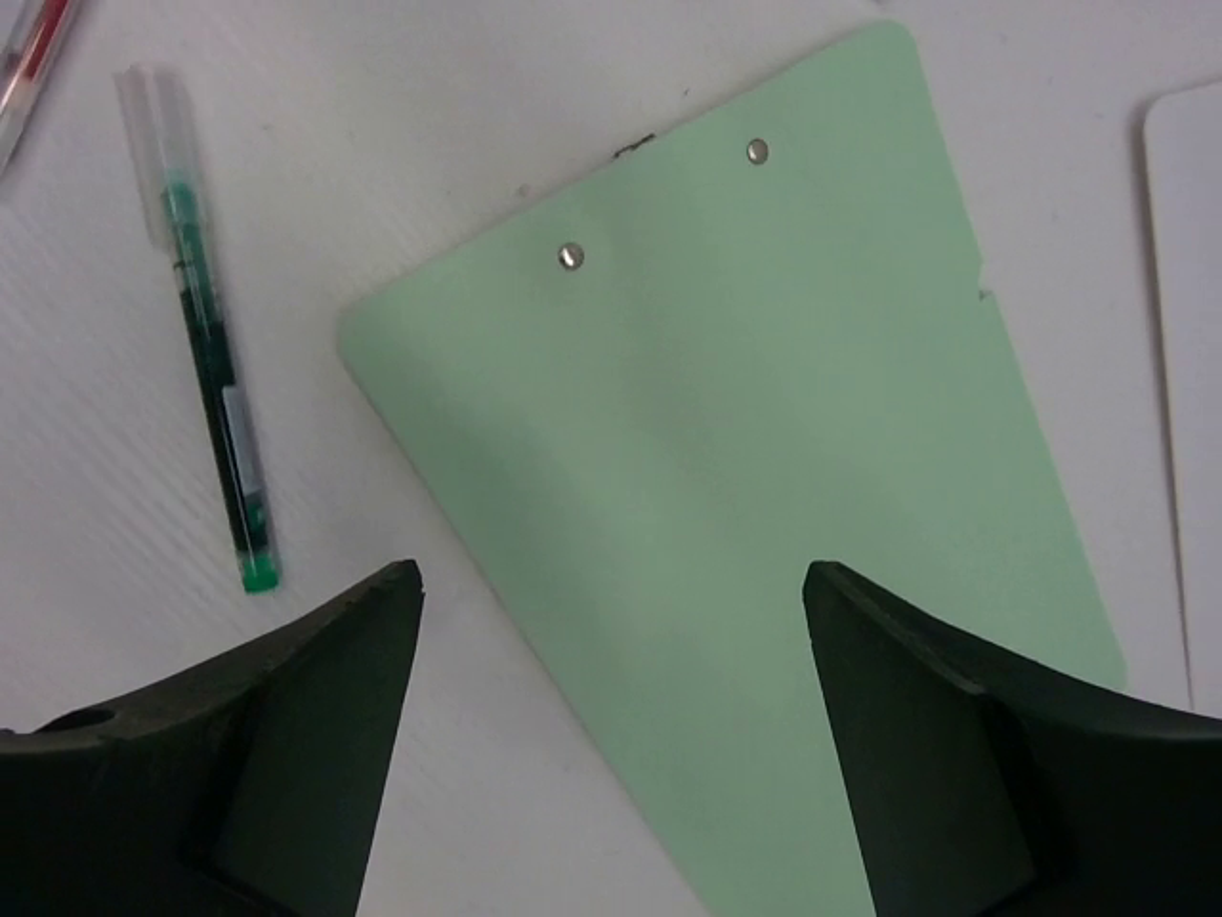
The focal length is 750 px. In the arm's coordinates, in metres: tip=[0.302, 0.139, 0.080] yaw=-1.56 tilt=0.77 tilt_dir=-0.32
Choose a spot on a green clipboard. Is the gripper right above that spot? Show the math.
Green clipboard: at (766, 383)
Where the gripper would land: (522, 504)
Gap right in the image: about 0.086 m
Gap up in the image: about 0.038 m
Image right, in the arm's axes = (cos(yaw), sin(yaw)) = (cos(-1.56), sin(-1.56)) = (0.011, -1.000)
Image up, in the arm's axes = (-sin(yaw), cos(yaw)) = (1.000, 0.011)
Move = gap right * image right + gap up * image up = 0.086 * (0.011, -1.000) + 0.038 * (1.000, 0.011) = (0.039, -0.086) m
Target = tip + move = (0.302, 0.139) + (0.039, -0.086) = (0.341, 0.053) m
Length of the move = sqrt(0.039^2 + (-0.086)^2) = 0.094 m
Lined up (within 0.02 m)? 0.094 >= 0.02, so no
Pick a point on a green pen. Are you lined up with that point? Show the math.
Green pen: at (155, 104)
Where the gripper would land: (522, 504)
Gap right in the image: about -0.095 m
Gap up in the image: about 0.113 m
Image right, in the arm's axes = (cos(yaw), sin(yaw)) = (cos(-1.56), sin(-1.56)) = (0.011, -1.000)
Image up, in the arm's axes = (-sin(yaw), cos(yaw)) = (1.000, 0.011)
Move = gap right * image right + gap up * image up = -0.095 * (0.011, -1.000) + 0.113 * (1.000, 0.011) = (0.112, 0.096) m
Target = tip + move = (0.302, 0.139) + (0.112, 0.096) = (0.414, 0.235) m
Length of the move = sqrt(0.112^2 + 0.096^2) = 0.148 m
Lined up (within 0.02 m)? 0.148 >= 0.02, so no
